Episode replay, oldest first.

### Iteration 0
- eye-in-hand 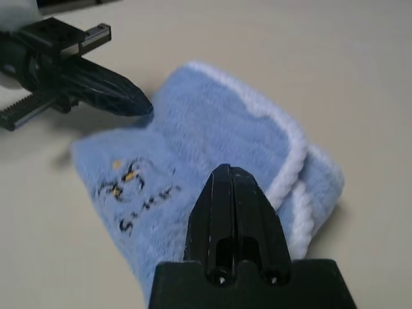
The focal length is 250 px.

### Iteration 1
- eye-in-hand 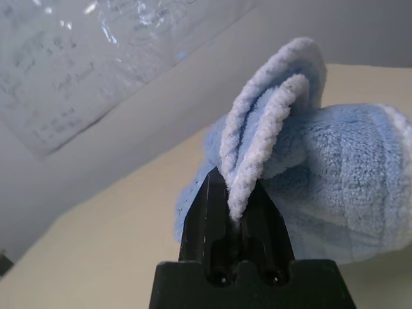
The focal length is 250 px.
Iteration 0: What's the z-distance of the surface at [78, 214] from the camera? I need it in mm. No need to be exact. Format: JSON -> {"estimate_mm": 161}
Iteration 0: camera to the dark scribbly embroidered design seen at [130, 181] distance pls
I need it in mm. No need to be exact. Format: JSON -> {"estimate_mm": 152}
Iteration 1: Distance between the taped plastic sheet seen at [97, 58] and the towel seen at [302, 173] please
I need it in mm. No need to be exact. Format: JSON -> {"estimate_mm": 984}
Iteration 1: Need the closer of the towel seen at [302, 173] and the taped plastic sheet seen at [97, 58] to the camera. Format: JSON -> {"estimate": "towel"}
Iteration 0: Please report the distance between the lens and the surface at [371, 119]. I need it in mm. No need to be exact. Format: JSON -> {"estimate_mm": 213}
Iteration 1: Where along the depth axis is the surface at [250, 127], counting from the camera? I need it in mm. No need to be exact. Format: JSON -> {"estimate_mm": 103}
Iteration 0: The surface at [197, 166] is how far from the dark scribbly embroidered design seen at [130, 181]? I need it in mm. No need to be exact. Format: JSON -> {"estimate_mm": 43}
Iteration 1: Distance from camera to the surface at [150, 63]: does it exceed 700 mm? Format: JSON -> {"estimate": true}
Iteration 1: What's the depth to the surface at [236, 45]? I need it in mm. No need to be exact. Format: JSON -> {"estimate_mm": 998}
